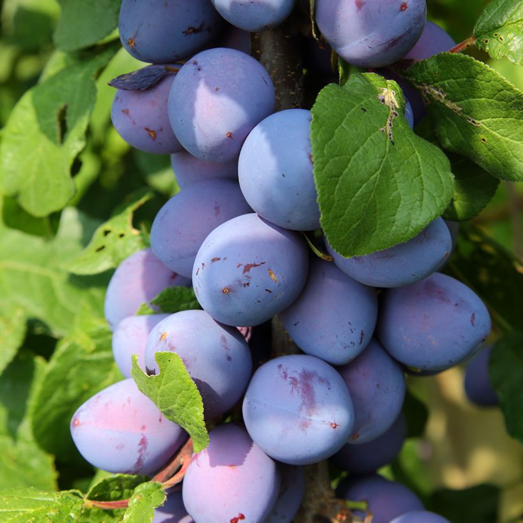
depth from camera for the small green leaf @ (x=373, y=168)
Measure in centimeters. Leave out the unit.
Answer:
32.7
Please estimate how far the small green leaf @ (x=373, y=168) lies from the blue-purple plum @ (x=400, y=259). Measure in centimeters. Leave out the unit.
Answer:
3.6
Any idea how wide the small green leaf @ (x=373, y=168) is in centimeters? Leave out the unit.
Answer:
4.2
